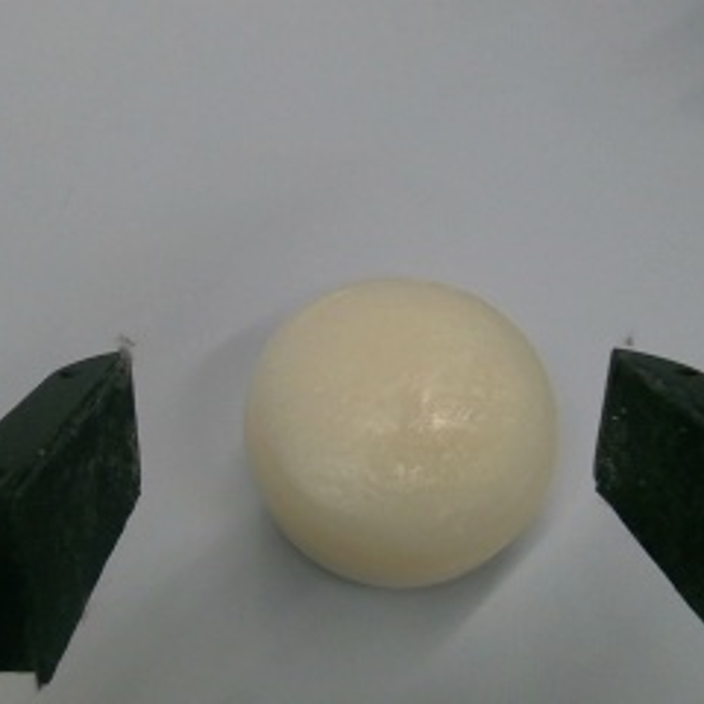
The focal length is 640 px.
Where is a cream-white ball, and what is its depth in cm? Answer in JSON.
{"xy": [403, 409], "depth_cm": 12.9}
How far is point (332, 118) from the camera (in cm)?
22.9
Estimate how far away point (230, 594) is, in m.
0.142
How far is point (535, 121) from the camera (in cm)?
22.9
